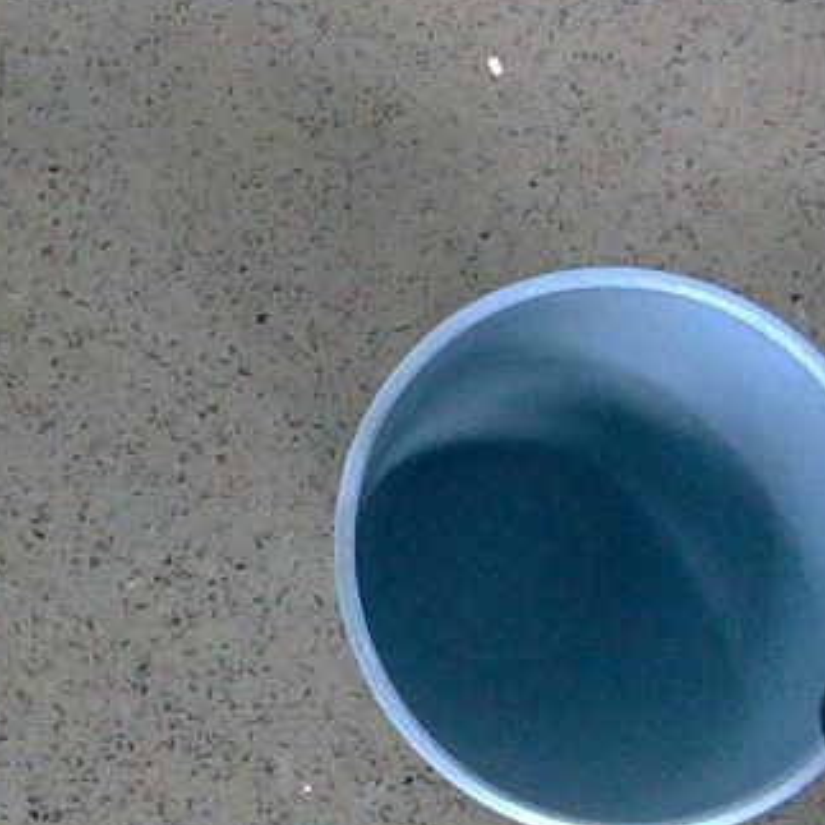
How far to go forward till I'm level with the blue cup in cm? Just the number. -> 12.0
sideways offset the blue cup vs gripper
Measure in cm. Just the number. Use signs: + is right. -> 6.7
